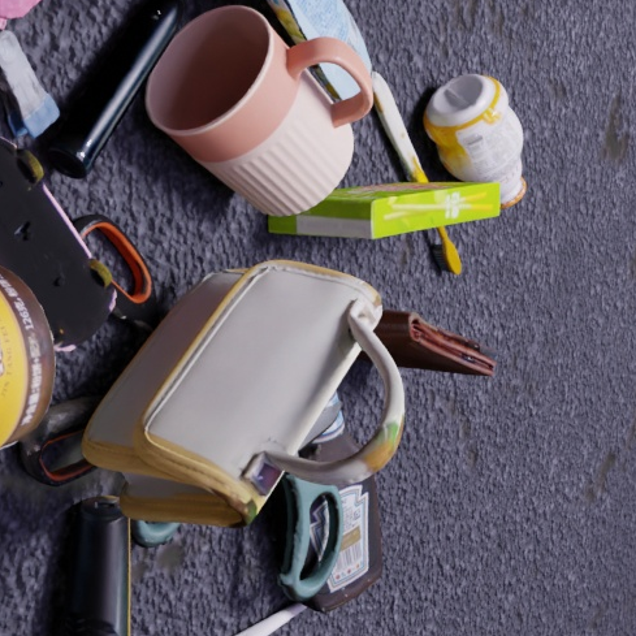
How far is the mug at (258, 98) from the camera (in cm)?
69.2
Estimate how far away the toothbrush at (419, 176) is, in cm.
89.1
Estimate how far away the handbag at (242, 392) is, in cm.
63.9
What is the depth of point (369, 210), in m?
0.80
